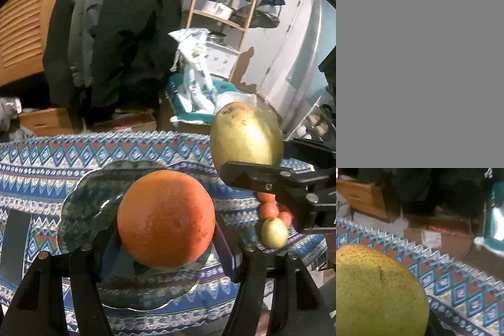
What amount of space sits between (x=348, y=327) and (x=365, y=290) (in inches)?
0.69

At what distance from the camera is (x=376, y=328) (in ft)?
0.23

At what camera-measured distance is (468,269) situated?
1.071ft

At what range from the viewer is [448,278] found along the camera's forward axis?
1.013ft

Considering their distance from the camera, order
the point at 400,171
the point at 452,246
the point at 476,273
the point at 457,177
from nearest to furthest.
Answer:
the point at 476,273
the point at 400,171
the point at 457,177
the point at 452,246

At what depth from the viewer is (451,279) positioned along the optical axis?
1.013ft

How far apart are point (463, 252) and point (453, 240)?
0.209ft

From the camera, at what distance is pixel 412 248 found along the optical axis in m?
0.37

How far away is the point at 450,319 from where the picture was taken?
0.914 ft

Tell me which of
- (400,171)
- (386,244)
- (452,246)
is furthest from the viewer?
(452,246)

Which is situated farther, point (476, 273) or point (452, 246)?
point (452, 246)

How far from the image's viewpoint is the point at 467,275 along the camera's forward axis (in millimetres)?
319

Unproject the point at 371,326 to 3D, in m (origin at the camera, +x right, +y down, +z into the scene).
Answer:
(-0.019, 0.031, 0.069)

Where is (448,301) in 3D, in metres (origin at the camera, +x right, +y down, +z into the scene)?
(0.050, 0.079, 0.291)

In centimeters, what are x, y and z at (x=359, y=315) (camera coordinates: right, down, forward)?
(-2.4, 2.6, 6.9)

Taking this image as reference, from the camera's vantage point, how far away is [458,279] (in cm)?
31.2

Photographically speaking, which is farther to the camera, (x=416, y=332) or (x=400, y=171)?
(x=400, y=171)

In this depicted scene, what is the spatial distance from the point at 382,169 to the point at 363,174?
3.32 inches

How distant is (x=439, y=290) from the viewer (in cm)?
29.6

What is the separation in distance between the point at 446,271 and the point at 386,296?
0.25 m

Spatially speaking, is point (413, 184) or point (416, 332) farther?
point (413, 184)

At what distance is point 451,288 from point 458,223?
49.3 cm

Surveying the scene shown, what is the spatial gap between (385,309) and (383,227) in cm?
88.6
